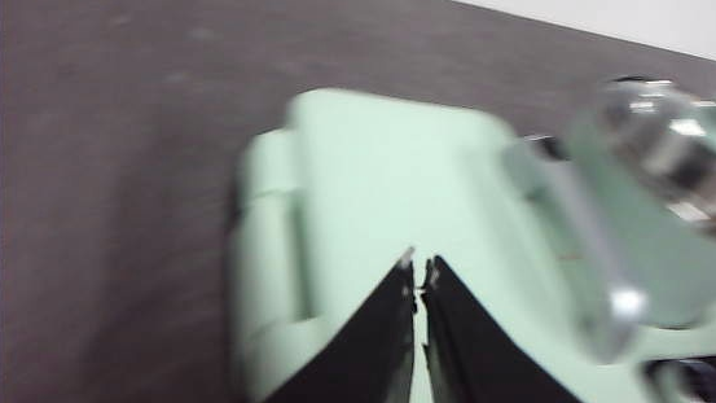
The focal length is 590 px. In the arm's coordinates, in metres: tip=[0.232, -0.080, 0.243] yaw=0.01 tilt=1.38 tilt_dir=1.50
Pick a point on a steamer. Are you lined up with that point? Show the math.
Steamer: at (657, 227)
Spot straight below the gripper: below the image
Offset right in the image ≈ 0.180 m
Offset up in the image ≈ 0.176 m
Image right, in the arm's axes = (cos(yaw), sin(yaw)) = (cos(0.01), sin(0.01)) = (1.000, 0.010)
Image up, in the arm's axes = (-sin(yaw), cos(yaw)) = (-0.010, 1.000)
Move = offset right * image right + offset up * image up = 0.180 * (1.000, 0.010) + 0.176 * (-0.010, 1.000) = (0.178, 0.178) m
Target = tip + move = (0.232, -0.080) + (0.178, 0.178) = (0.410, 0.098) m
Distance to move = sqrt(0.178^2 + 0.178^2) = 0.252 m
Lined up (within 0.02 m)? 0.252 >= 0.02, so no
